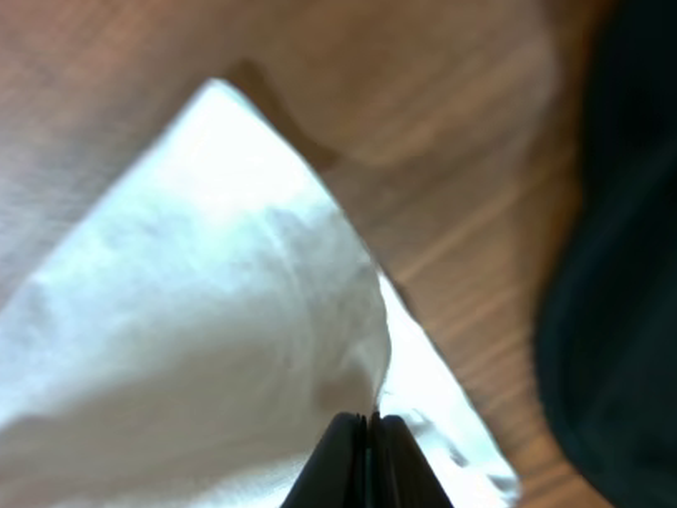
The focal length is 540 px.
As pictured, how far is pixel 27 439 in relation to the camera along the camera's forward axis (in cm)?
23.6

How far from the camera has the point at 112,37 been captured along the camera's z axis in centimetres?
17.0

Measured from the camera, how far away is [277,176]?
184 mm

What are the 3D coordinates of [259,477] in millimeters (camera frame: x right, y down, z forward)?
(-33, 94, 230)

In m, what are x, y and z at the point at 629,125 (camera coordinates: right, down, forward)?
(0.095, -0.042, 0.169)

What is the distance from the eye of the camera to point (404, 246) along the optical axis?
20.0 centimetres

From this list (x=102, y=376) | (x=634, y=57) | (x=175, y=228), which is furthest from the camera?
(x=102, y=376)

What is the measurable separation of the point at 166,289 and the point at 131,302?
0.050ft

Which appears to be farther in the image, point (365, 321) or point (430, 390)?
point (430, 390)

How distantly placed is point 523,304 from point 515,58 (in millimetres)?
93

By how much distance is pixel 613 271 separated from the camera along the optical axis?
191 millimetres

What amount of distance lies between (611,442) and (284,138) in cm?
18.6

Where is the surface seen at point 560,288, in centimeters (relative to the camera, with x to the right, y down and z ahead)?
(8.4, 1.3, 19.9)

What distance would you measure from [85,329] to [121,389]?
0.029 m

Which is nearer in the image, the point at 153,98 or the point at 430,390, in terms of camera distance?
the point at 153,98

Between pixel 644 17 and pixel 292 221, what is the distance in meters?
0.129

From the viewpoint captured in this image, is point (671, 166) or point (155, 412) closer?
point (671, 166)

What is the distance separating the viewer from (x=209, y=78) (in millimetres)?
175

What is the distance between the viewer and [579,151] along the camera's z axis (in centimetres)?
18.1

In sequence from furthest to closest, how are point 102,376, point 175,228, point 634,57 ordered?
point 102,376 → point 175,228 → point 634,57

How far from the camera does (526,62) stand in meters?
0.169

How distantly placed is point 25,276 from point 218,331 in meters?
0.076

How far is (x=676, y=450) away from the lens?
22.9 centimetres
